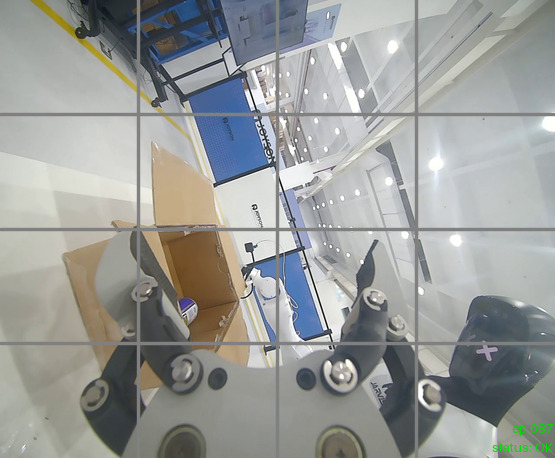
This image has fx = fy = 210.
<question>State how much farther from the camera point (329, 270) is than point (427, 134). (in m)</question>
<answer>2.84</answer>
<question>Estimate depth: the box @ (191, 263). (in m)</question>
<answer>0.59</answer>
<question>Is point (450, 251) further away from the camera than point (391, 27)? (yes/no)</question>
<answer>Yes</answer>
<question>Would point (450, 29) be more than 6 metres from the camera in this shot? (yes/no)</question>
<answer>No</answer>
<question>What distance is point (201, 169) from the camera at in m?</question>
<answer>3.30</answer>
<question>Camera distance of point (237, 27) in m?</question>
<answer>1.86</answer>
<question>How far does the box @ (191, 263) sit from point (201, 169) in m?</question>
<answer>3.03</answer>
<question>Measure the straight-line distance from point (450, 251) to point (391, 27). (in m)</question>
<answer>4.44</answer>
